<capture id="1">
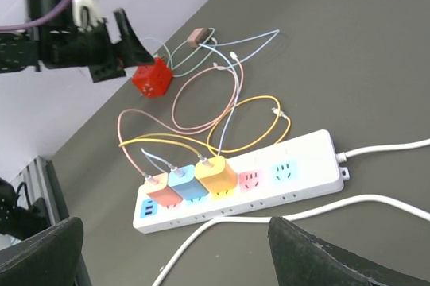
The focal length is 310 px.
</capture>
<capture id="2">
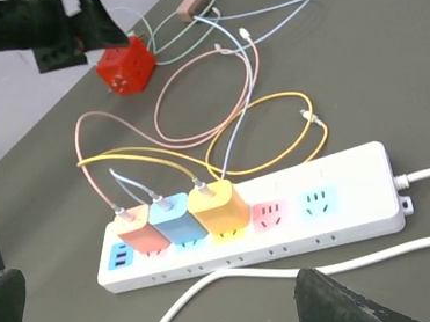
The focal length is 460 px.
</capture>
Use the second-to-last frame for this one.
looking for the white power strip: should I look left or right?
right
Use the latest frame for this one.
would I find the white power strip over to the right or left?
right
